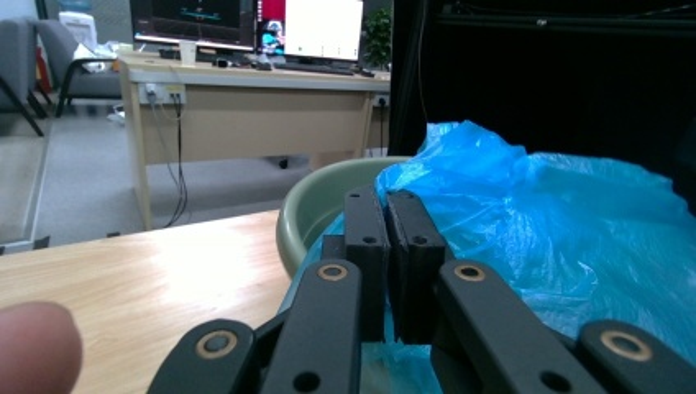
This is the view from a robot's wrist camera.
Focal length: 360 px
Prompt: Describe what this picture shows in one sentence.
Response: A black gripper is held over a green container with a blue plastic bag on a wooden surface, with an office desk, monitors and chairs in the background.

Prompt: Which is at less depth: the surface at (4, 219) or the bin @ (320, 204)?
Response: the bin @ (320, 204)

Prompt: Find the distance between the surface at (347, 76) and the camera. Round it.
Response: 1.9 m

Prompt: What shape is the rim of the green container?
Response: Rounded

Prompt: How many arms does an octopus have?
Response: An octopus has eight arms.

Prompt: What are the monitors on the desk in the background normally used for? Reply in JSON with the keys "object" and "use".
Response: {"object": "monitor", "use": "displaying images and text from a computer"}

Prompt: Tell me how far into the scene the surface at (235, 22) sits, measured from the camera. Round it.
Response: 1.9 m

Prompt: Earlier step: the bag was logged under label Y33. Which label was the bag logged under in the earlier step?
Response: Y33

